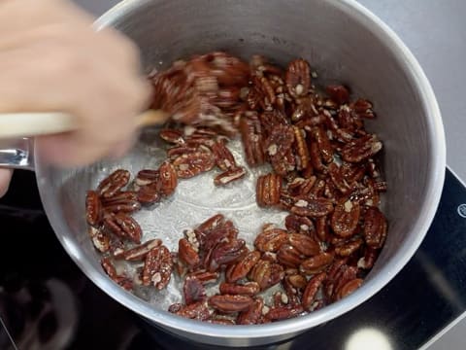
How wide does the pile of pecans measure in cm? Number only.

16.5

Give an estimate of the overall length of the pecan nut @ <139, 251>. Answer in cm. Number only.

2.7

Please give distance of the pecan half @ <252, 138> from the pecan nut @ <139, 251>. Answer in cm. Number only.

9.9

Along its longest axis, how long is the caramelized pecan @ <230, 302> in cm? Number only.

2.4

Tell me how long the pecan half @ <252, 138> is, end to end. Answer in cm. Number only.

3.2

